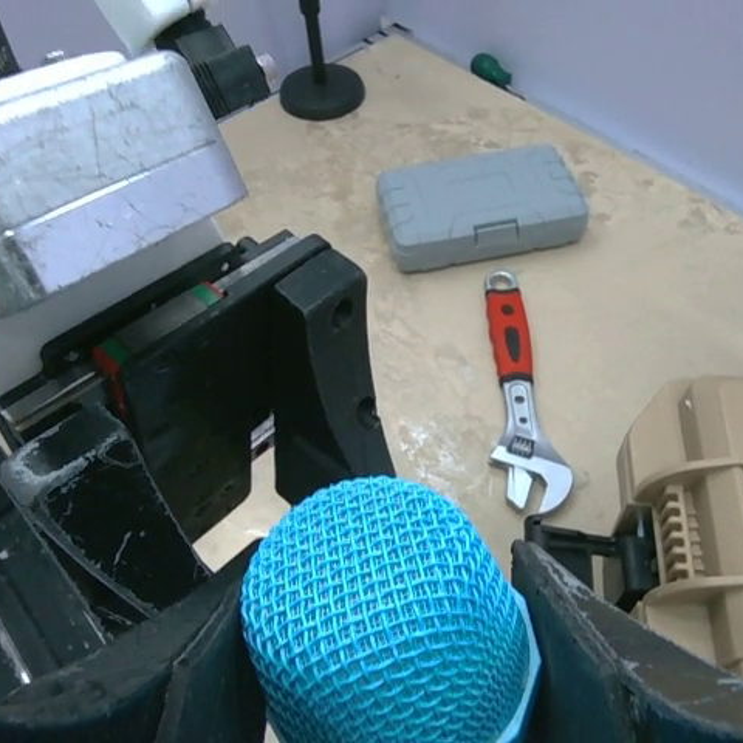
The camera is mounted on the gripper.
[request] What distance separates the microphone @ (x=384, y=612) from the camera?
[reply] 9.7 cm
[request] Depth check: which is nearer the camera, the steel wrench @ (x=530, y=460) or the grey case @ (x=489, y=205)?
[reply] the steel wrench
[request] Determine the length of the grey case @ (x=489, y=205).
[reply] 17.5 cm
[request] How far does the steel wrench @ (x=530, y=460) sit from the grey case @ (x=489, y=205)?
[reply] 23.7 cm
